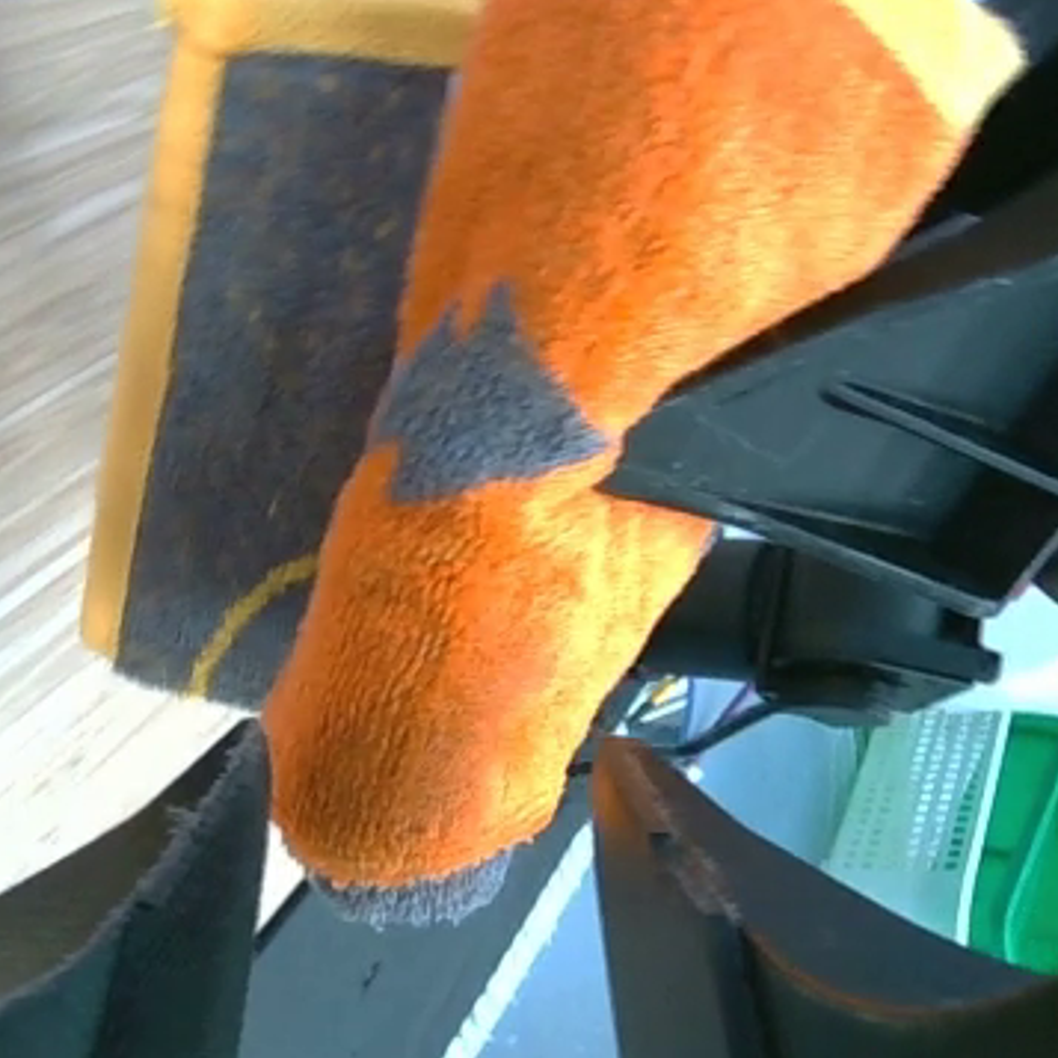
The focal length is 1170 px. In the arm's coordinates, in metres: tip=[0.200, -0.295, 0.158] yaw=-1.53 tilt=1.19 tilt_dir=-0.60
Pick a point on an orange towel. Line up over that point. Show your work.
Orange towel: at (721, 84)
Going straight down, the gripper lands at: (438, 744)
Gap right in the picture ≈ -0.007 m (measured in the arm's xy plane; from this camera angle, the point appears right of the landing spot)
Gap up in the picture ≈ 0.072 m
Picture right, in the arm's axes = (cos(yaw), sin(yaw)) = (cos(-1.53), sin(-1.53)) = (0.041, -0.999)
Picture up, in the arm's axes = (-sin(yaw), cos(yaw)) = (0.999, 0.041)
Move = gap right * picture right + gap up * picture up = -0.007 * (0.041, -0.999) + 0.072 * (0.999, 0.041) = (0.072, 0.010) m
Target = tip + move = (0.200, -0.295) + (0.072, 0.010) = (0.272, -0.285) m
Length of the move = sqrt(0.072^2 + 0.010^2) = 0.073 m
Lined up already (within 0.02 m)? 0.073 >= 0.02, so no
